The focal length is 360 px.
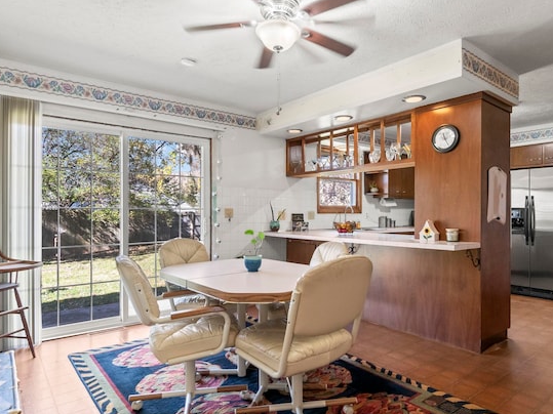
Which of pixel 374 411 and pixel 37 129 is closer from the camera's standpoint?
pixel 374 411

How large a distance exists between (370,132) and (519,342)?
2.51 m

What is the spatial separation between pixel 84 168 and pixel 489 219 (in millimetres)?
3850

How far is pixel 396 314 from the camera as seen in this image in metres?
3.55

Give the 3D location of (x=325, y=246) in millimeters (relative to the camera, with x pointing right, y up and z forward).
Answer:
(386, -308, 2797)

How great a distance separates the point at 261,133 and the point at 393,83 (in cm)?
208

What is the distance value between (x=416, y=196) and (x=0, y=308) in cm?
383

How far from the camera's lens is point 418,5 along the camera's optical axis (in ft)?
7.27

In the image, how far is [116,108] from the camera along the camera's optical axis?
12.3ft

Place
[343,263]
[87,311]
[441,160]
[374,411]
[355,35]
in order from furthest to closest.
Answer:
1. [87,311]
2. [441,160]
3. [355,35]
4. [374,411]
5. [343,263]

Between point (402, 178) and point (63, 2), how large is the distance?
540 centimetres

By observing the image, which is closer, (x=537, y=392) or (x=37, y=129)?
(x=537, y=392)

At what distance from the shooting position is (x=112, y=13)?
7.92 feet

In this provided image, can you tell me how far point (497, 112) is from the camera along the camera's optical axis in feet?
10.3

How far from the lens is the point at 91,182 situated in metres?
3.76

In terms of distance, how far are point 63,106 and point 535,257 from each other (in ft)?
19.7

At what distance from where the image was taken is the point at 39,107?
3.36 m

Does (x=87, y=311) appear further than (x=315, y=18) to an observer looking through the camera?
Yes

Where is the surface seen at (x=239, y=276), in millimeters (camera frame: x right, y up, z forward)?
(-254, -483, 2540)

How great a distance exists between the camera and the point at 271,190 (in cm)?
492

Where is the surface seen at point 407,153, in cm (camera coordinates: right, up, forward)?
(132, 54, 358)

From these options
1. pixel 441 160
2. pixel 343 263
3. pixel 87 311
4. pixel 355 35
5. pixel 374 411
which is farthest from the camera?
pixel 87 311

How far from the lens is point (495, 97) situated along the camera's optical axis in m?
3.05
